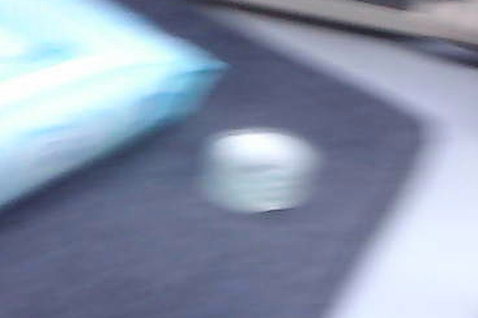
<question>Stitching this image onto the right end of a panorama, would the wipes pack sit nearer the stitch line than the far edge?</question>
<answer>yes</answer>
<question>Cropping in from just one edge, from which edge, bottom or top, would the wipes pack survive longer than the tape roll?</question>
<answer>bottom</answer>
<question>If the tape roll and the wipes pack were packed in a box in reverse order from how the photo shows them, which side would the wipes pack be on, left or right?</question>
<answer>right</answer>
